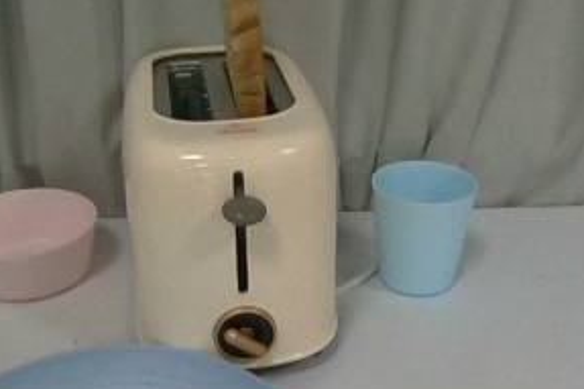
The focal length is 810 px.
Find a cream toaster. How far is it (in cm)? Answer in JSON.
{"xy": [232, 198], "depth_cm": 45.4}
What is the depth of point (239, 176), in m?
0.459
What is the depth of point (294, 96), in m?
0.514
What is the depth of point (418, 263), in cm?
59.5
